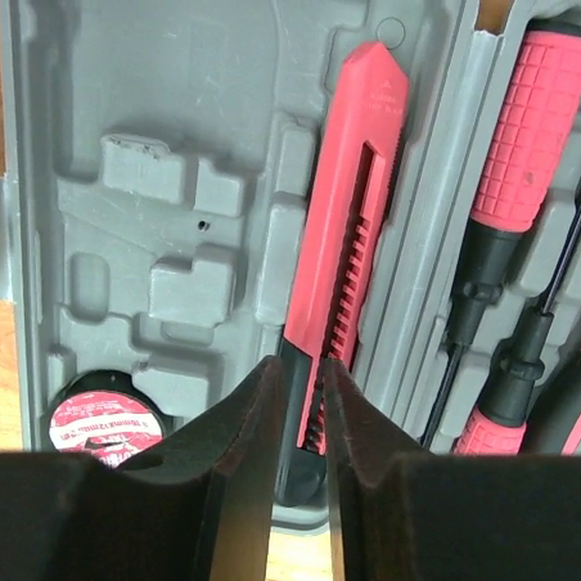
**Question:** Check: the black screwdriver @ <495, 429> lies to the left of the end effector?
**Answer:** No.

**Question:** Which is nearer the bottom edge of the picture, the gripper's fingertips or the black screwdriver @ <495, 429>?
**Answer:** The black screwdriver @ <495, 429>.

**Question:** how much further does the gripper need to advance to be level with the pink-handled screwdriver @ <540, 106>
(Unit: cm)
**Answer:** 4.5

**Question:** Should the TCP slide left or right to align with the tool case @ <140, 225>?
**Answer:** left

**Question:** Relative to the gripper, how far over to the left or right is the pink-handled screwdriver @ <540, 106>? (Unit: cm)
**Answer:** right by 6.4

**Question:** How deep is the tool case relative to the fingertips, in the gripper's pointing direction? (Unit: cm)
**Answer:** 4.3

